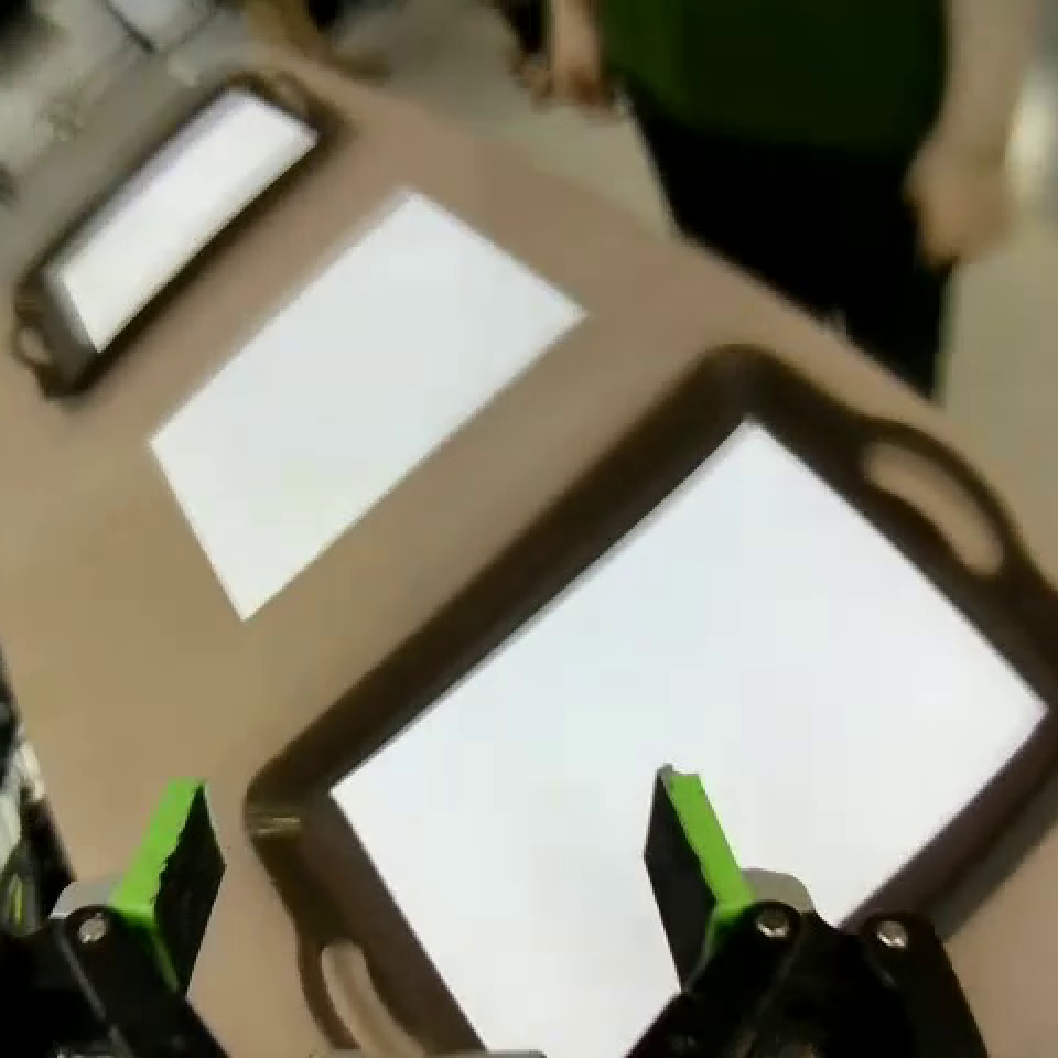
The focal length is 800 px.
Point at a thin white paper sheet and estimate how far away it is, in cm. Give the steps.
Pixel: (426, 318)
Endpoints: (194, 528), (501, 249)
Size in the image = sqrt((501 - 194)**2 + (528 - 249)**2) = 415 px
True size ~ 29.7 cm
Distance = focal length * true size / size in the image = 800 * 29.7 / 415 = 57.3 cm
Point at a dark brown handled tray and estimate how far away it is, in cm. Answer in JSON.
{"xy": [331, 891], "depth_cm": 40.6}
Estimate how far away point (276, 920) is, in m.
0.419
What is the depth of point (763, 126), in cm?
51.7
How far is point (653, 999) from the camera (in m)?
0.314
